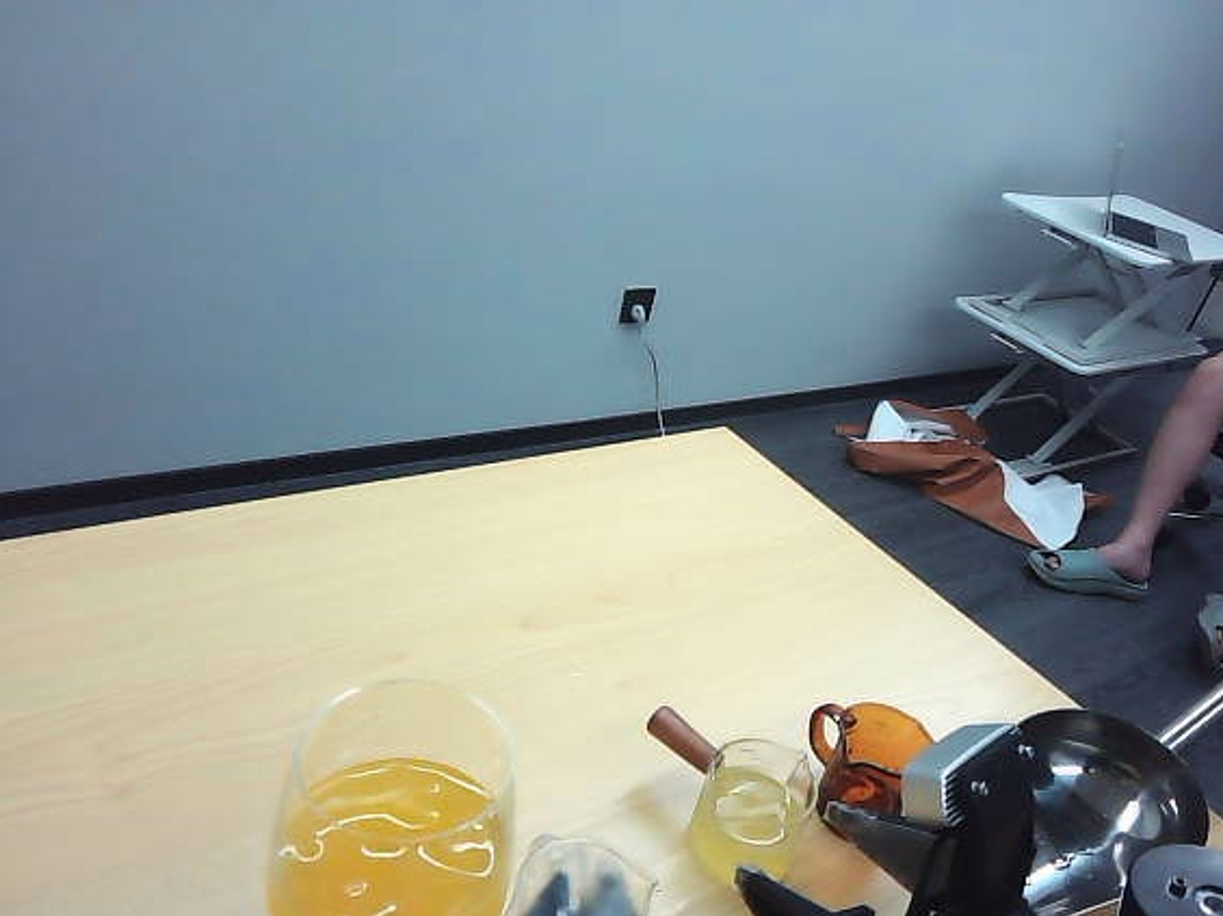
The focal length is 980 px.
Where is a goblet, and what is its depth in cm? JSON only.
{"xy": [390, 865], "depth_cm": 29.0}
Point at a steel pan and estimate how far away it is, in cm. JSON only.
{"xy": [1100, 791], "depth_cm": 61.5}
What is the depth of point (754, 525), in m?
0.851
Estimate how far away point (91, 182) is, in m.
1.574
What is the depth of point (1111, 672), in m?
2.238
